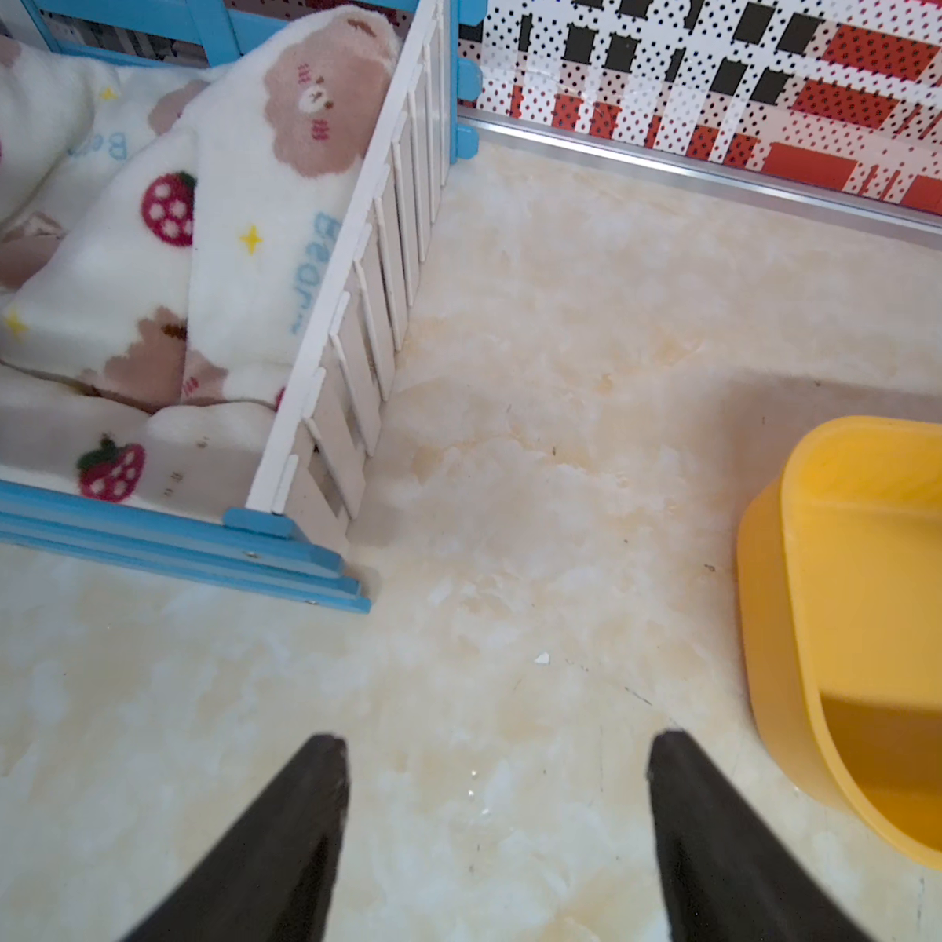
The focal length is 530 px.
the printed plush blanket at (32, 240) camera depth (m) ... 0.276
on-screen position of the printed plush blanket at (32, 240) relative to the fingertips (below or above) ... above
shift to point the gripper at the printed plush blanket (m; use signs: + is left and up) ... (0.241, 0.061)
